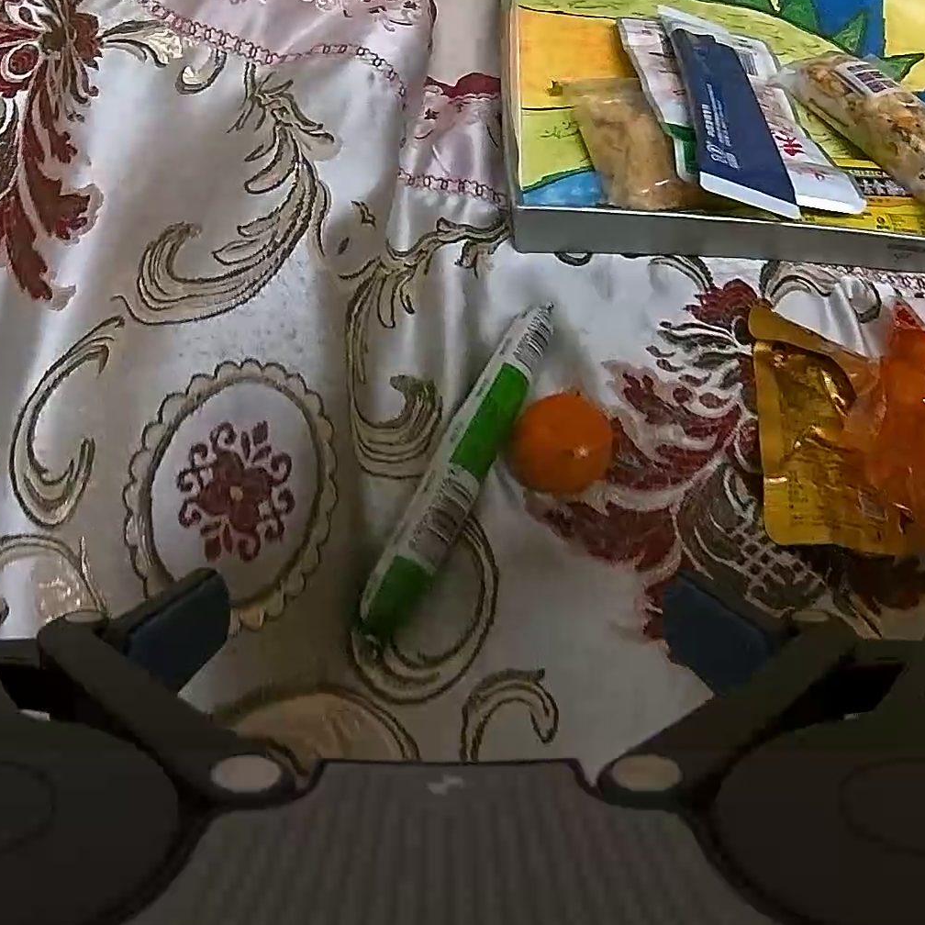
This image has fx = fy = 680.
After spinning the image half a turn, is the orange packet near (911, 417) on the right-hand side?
No.

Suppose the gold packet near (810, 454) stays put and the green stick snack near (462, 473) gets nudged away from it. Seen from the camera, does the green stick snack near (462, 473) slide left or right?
Left.

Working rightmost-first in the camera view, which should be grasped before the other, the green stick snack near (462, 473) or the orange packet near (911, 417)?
The orange packet.

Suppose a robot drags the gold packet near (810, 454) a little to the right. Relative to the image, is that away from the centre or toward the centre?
Away from the centre.

